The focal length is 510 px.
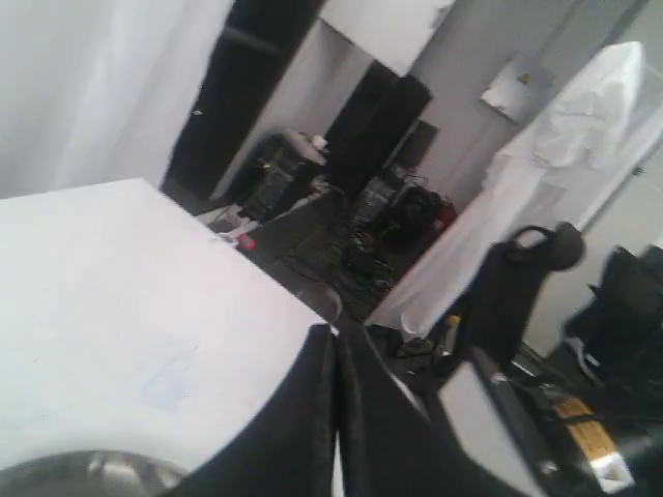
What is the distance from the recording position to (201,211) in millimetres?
2147

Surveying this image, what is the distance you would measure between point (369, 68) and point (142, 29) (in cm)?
286.2

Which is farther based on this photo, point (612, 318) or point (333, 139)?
point (333, 139)

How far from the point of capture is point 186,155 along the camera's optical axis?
7.161ft

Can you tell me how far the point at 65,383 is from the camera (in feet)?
1.356

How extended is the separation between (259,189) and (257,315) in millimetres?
1809

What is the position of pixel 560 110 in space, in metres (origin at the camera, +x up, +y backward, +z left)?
(0.435, -1.946, -0.872)

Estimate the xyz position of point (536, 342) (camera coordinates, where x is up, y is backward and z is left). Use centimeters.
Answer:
(-74.5, -327.1, -130.9)

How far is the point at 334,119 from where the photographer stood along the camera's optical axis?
134.26 inches

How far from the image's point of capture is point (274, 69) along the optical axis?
6.957ft

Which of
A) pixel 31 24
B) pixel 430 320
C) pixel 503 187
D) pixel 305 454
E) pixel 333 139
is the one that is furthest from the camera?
pixel 333 139

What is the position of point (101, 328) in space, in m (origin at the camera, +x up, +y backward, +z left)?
(-0.097, -0.481, 0.215)

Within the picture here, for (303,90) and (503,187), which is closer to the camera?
(503,187)

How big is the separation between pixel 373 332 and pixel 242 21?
1532mm

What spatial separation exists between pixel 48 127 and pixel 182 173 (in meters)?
1.586

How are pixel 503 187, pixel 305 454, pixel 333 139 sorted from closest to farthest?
pixel 305 454
pixel 503 187
pixel 333 139

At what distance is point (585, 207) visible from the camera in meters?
2.439

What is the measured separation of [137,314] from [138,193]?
251 millimetres

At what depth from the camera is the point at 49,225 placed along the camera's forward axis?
21.83 inches

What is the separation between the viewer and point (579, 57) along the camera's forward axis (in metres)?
3.737

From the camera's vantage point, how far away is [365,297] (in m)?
2.680

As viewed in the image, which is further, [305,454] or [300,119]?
[300,119]

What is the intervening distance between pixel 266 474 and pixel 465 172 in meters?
4.163
